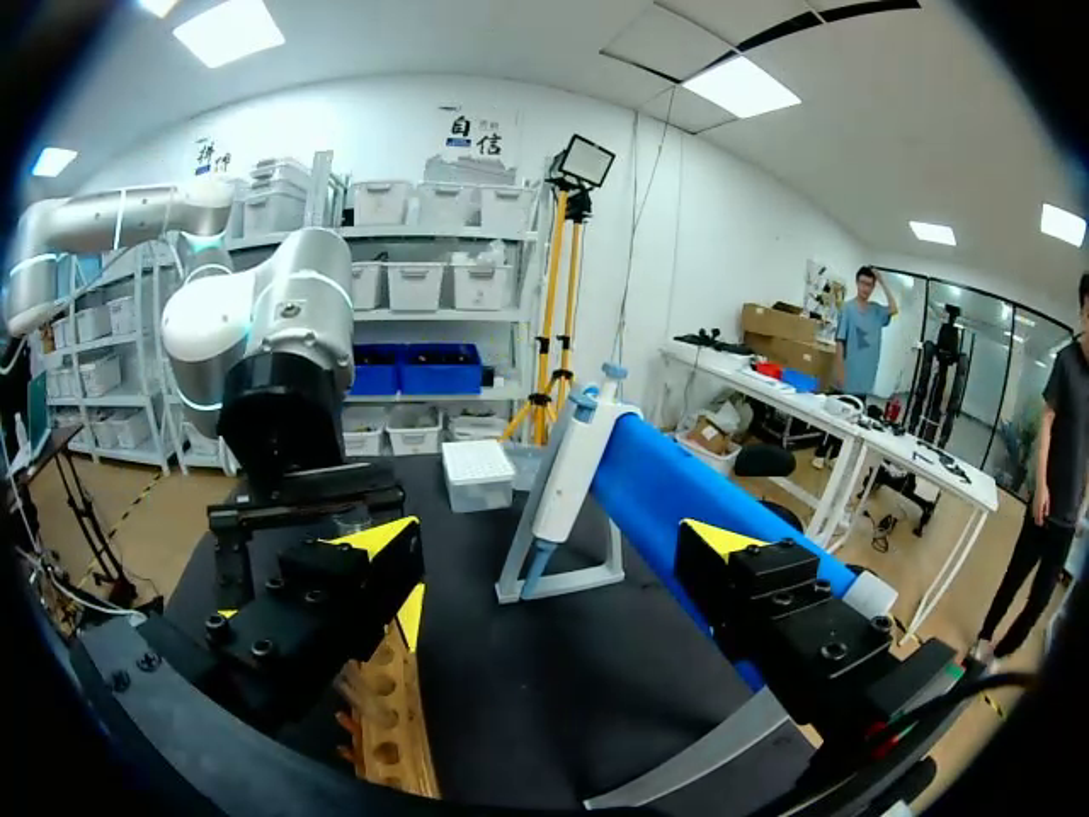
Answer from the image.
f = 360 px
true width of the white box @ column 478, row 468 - 10.6 centimeters.
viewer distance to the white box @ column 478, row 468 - 55.7 centimeters.
